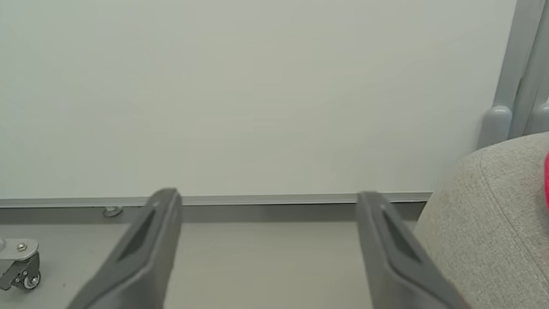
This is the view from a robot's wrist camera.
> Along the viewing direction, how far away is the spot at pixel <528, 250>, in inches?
11.9 inches
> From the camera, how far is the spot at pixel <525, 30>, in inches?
24.1 inches
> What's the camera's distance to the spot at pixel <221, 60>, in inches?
25.2 inches
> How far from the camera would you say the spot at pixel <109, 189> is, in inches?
30.5 inches
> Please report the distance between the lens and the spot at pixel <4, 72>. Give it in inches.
25.8 inches
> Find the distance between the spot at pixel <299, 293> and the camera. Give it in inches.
26.9 inches
